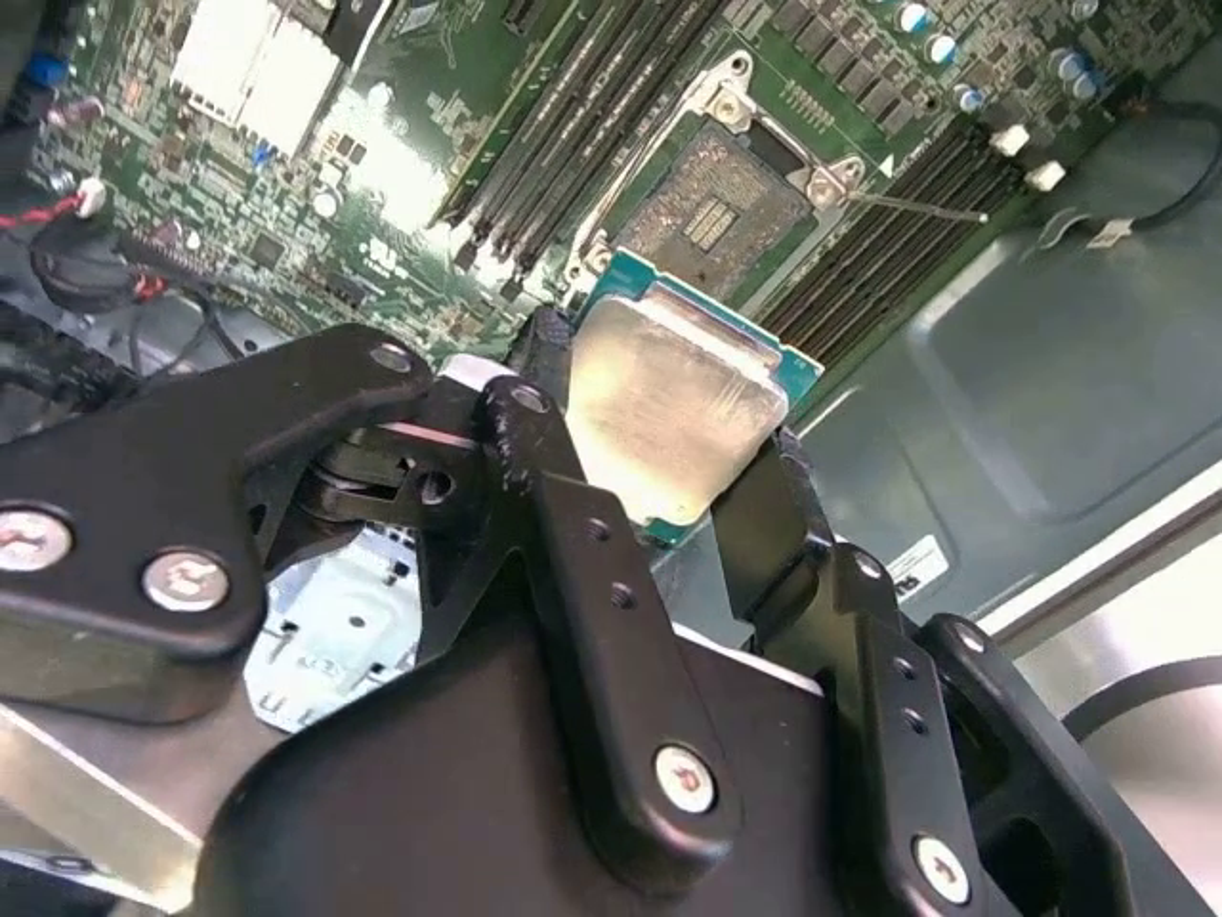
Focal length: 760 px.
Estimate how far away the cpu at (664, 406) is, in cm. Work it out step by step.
True size ≈ 4.1 cm
Endpoints: (571, 349), (750, 460)
Size in the image = √((750 - 571)² + (460 - 349)²) = 211 px
Depth = focal length × true size / size in the image = 760 × 4.1 / 211 = 14.8 cm
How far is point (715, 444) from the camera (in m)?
0.15
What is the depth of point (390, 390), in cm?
9.7
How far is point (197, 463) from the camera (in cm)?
7.1
